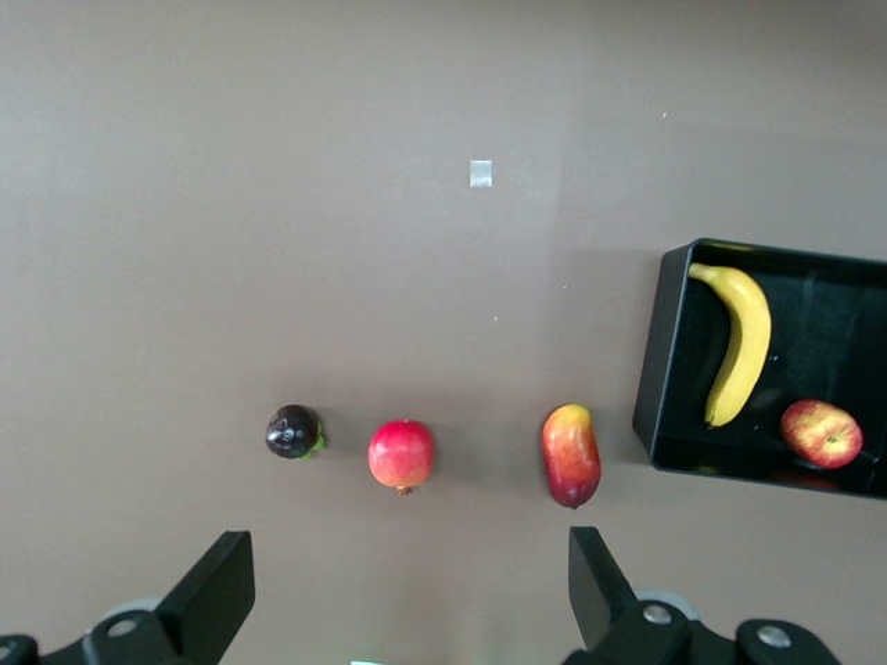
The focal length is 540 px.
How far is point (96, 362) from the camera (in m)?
0.668
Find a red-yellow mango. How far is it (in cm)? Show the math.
Pixel: (571, 455)
Edges: (560, 406), (582, 505)
Apparent span = √((582 - 560)² + (505 - 406)²) = 101 px
Physical span ≈ 11.4 cm
Distance from the camera = focal length × physical span / apparent span = 540 × 11.4 / 101 = 61.0 cm
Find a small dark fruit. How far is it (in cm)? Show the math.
Pixel: (294, 431)
Edges: (265, 432), (323, 432)
Apparent span = 323 - 265 = 58 px
Physical span ≈ 6.7 cm
Distance from the camera = focal length × physical span / apparent span = 540 × 6.7 / 58 = 62.4 cm
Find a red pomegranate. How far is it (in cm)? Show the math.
Pixel: (401, 455)
Edges: (401, 420), (401, 491)
Apparent span = 491 - 420 = 71 px
Physical span ≈ 8.0 cm
Distance from the camera = focal length × physical span / apparent span = 540 × 8.0 / 71 = 60.8 cm
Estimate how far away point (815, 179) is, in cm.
60.3
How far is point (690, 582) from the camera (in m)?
0.675
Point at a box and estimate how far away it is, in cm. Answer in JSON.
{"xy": [663, 360], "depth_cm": 55.9}
